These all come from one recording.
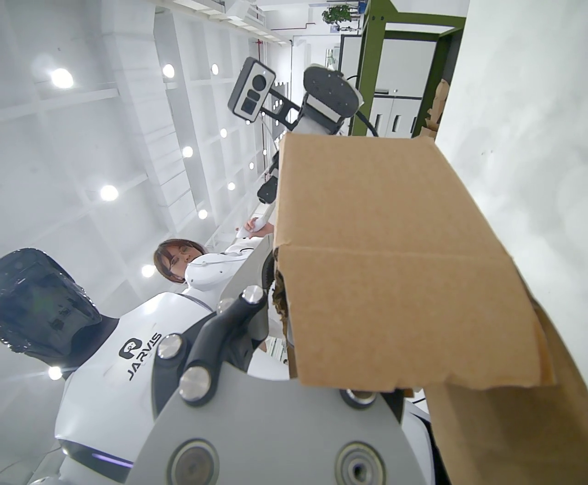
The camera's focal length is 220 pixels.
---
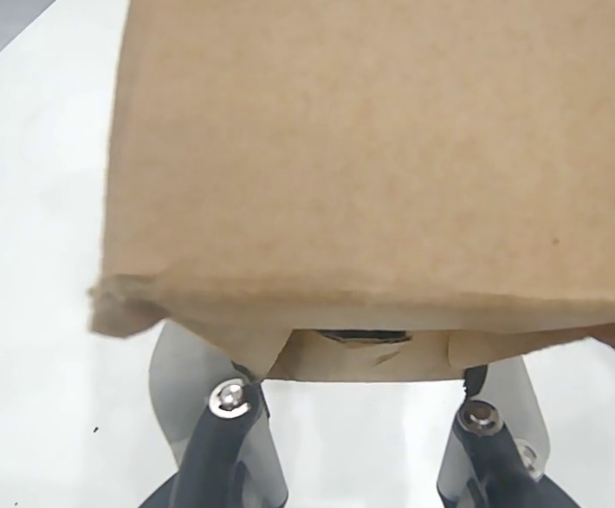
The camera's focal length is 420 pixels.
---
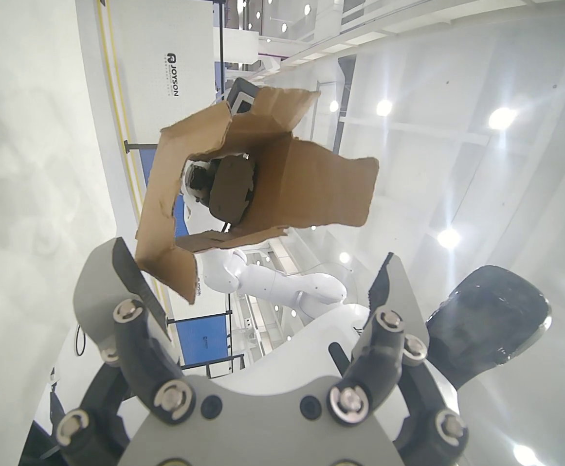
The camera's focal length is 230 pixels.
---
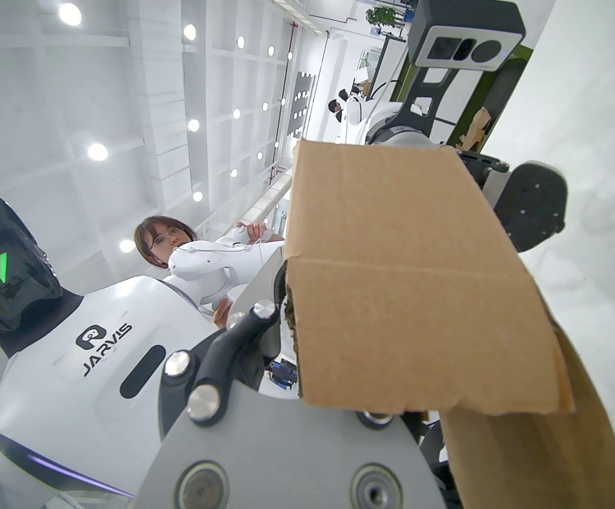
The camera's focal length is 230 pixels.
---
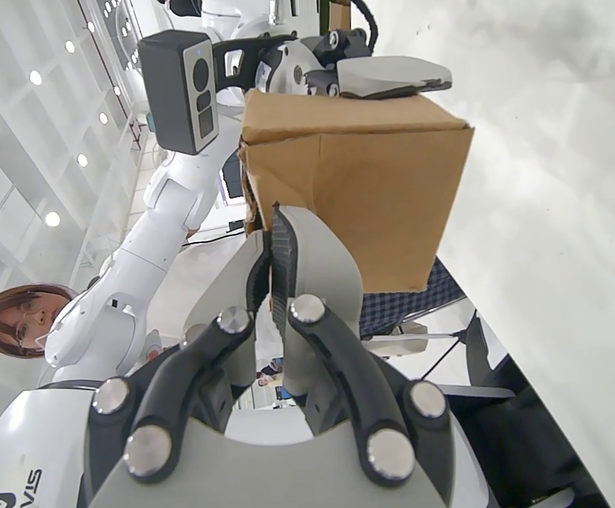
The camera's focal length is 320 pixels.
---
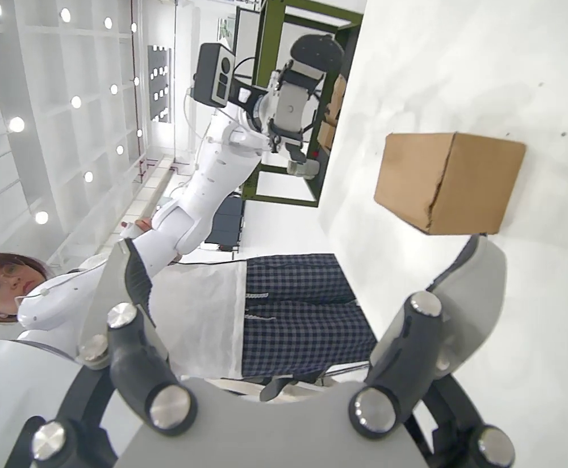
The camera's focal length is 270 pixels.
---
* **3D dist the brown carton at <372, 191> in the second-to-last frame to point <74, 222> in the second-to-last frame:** 5.868 metres.
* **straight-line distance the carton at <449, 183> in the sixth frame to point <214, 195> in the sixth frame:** 0.416 metres.
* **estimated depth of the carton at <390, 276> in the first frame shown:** 0.063 metres.
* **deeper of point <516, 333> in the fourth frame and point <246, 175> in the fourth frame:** Point <246, 175> in the fourth frame.
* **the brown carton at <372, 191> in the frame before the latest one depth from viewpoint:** 0.141 metres.
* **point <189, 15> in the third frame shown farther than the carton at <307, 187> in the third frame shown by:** 2.035 metres.
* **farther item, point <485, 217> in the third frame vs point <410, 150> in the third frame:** Point <410, 150> in the third frame.
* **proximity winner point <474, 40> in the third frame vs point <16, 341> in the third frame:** Point <16, 341> in the third frame.
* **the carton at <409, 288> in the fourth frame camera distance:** 0.063 metres.
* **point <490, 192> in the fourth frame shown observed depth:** 0.152 metres.
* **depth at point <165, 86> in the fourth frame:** 3.740 metres.
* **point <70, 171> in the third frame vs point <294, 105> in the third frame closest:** Point <294, 105> in the third frame.
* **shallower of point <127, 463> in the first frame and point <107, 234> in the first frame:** Point <127, 463> in the first frame.
